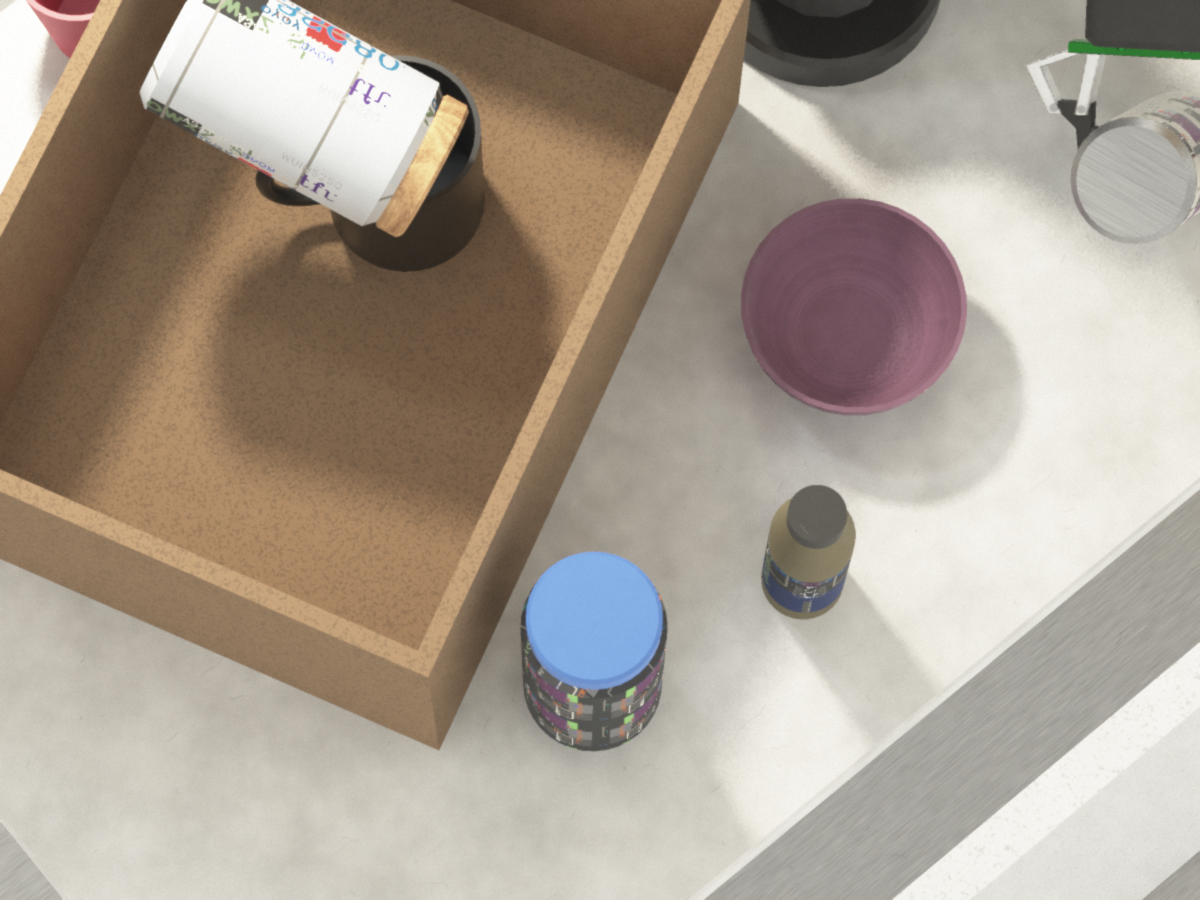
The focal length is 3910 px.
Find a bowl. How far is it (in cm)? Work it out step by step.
Position in the image: (853, 306)
Edges: (741, 307), (966, 307)
Span in the image = 966 - 741 = 225 px
Physical span: about 12.0 cm
Distance from the camera = focal length * physical span / span in the image = 3910 * 12.0 / 225 = 208.5 cm
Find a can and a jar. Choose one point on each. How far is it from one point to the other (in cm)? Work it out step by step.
Can: pixel (1141, 170), depth: about 201.0 cm
Jar: pixel (306, 106), depth: about 195.0 cm
Offset in the image plane: about 42.6 cm
Depth offset = 201.0 - 195.0 = 6.0 cm
Distance = sqrt(offset in the image plane^2 + depth offset^2) = sqrt(42.6^2 + 6.0^2) = 43.0 cm
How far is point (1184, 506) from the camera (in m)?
2.800
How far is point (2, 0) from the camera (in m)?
2.903
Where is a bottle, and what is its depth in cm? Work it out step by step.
Position in the image: (808, 553)
Edges: (767, 541), (849, 562)
Span in the image = sqrt((849 - 767)^2 + (562 - 541)^2) = 85 px
Physical span: about 4.3 cm
Distance from the camera = focal length * physical span / span in the image = 3910 * 4.3 / 85 = 197.8 cm
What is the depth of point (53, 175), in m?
2.004
